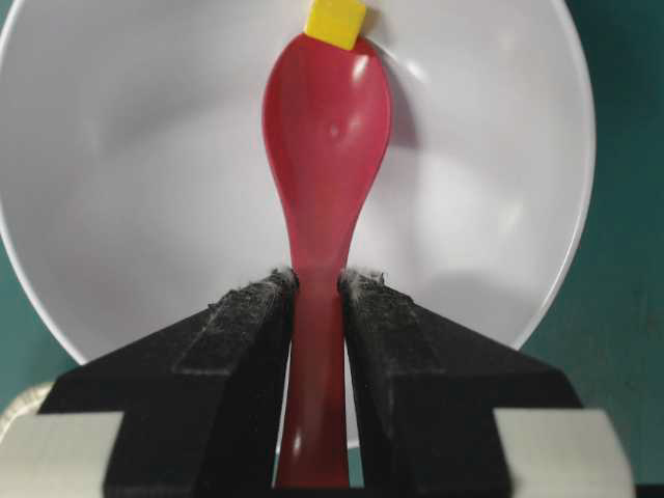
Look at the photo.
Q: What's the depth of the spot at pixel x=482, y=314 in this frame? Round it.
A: about 19 centimeters
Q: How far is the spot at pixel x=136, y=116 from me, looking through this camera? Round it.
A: about 21 centimeters
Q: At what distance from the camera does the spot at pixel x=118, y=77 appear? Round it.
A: about 20 centimeters
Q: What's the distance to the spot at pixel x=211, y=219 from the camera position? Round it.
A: about 23 centimeters
